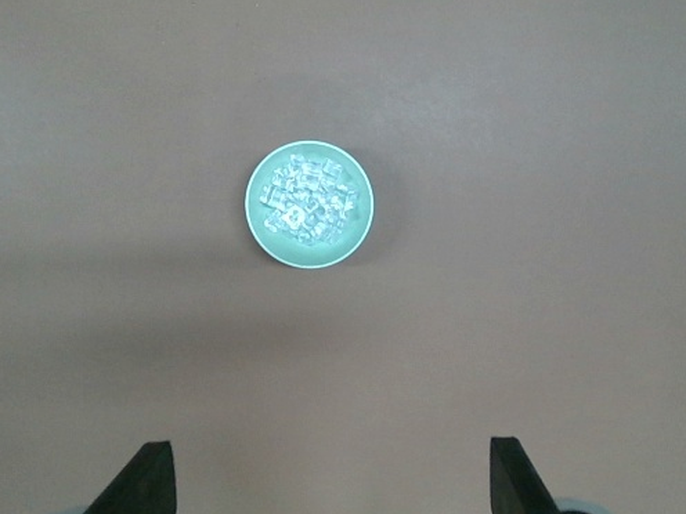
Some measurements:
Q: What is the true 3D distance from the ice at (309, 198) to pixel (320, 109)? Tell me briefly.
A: Going straight from the ice at (309, 198) to pixel (320, 109) covers 101 millimetres.
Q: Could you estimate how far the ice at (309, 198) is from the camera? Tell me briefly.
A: The distance from the camera to the ice at (309, 198) is 588 millimetres.
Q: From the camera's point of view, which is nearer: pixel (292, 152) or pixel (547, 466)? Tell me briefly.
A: Of the two, pixel (292, 152) and pixel (547, 466), the one nearest the camera is pixel (292, 152).
